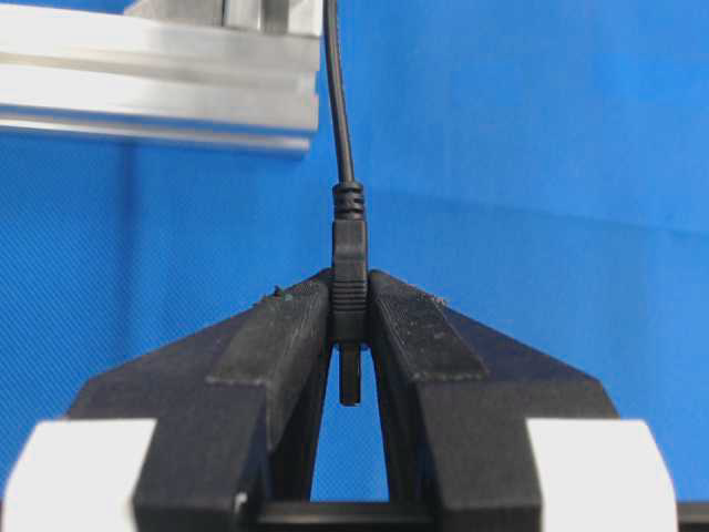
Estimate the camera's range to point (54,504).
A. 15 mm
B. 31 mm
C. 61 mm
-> C
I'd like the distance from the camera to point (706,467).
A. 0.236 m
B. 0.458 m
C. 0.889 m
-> A
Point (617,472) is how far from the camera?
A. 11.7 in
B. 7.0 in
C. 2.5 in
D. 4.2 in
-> C
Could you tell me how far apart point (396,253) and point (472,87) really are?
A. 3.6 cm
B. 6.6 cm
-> B
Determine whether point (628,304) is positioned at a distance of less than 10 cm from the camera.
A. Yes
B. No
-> B
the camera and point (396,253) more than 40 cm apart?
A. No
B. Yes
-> A
